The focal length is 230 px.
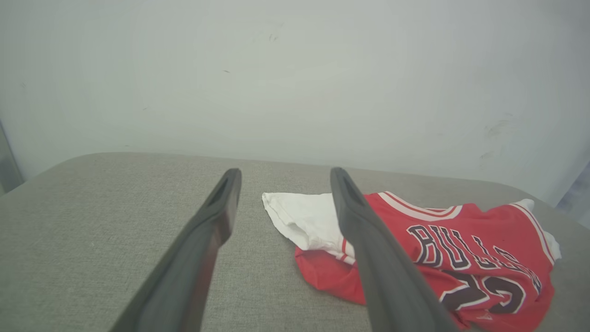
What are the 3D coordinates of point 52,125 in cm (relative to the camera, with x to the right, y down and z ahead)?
(-64.6, -9.1, 56.5)

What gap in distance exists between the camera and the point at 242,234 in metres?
0.278

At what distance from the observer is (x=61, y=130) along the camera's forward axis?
573 mm

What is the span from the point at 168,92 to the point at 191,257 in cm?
60.9

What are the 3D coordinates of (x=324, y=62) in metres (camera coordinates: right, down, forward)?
(0.075, -0.246, 0.569)

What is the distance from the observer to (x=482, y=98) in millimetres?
653

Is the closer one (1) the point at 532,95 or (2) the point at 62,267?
(2) the point at 62,267

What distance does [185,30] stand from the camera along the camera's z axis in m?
0.510

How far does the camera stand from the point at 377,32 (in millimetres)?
552

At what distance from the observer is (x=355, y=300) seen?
0.717 ft

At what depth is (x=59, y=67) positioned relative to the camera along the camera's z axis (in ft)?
1.674

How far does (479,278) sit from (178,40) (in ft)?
2.228

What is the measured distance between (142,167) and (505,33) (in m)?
0.939

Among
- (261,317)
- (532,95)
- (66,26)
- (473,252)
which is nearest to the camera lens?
(261,317)

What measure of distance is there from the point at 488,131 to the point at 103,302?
3.174ft

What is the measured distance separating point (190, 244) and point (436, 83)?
74.0 cm

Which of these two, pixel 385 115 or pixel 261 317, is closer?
pixel 261 317

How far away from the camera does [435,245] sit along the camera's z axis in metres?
0.236

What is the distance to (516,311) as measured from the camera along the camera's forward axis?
0.203 metres

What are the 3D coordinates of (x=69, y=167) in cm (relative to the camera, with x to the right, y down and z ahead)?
(-39.8, 1.4, 38.0)

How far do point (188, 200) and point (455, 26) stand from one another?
0.737 m

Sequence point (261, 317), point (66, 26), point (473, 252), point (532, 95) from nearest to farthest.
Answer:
1. point (261, 317)
2. point (473, 252)
3. point (66, 26)
4. point (532, 95)

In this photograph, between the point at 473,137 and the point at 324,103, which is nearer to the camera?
the point at 324,103
